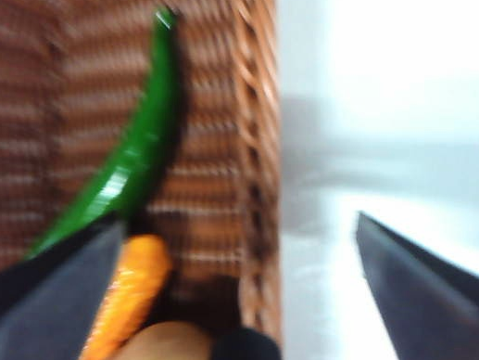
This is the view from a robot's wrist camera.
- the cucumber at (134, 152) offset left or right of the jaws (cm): 5 to the left
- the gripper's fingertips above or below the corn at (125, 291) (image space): above
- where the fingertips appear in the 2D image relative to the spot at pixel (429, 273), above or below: above
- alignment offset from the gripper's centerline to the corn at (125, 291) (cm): 5 to the left; 5 down
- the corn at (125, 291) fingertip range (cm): 7
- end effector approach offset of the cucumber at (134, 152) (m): 0.06
